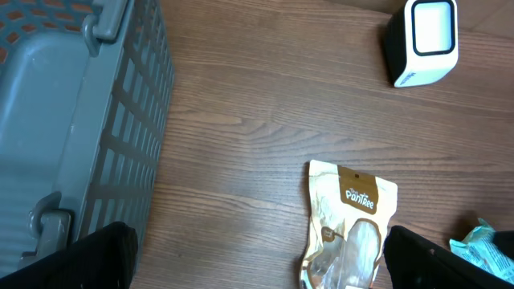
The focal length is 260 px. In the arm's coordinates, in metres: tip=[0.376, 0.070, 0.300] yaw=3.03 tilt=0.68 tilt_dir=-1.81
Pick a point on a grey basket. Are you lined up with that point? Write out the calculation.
Grey basket: pixel (68, 72)
Spot straight below the gripper: (236, 211)
Gap right in the picture ≈ -0.260 m
Gap up in the picture ≈ 0.204 m
Picture right, in the arm's axes = (cos(yaw), sin(yaw)) = (cos(3.03), sin(3.03)) = (-0.994, 0.111)
Picture up, in the arm's axes = (-sin(yaw), cos(yaw)) = (-0.111, -0.994)
Move = gap right * picture right + gap up * picture up = -0.260 * (-0.994, 0.111) + 0.204 * (-0.111, -0.994) = (0.236, -0.232) m
Goal = tip + move = (0.376, 0.070) + (0.236, -0.232) = (0.612, -0.162) m
Length of the move = sqrt(0.236^2 + (-0.232)^2) = 0.331 m
Lined up (within 0.02 m)? 0.331 >= 0.02, so no
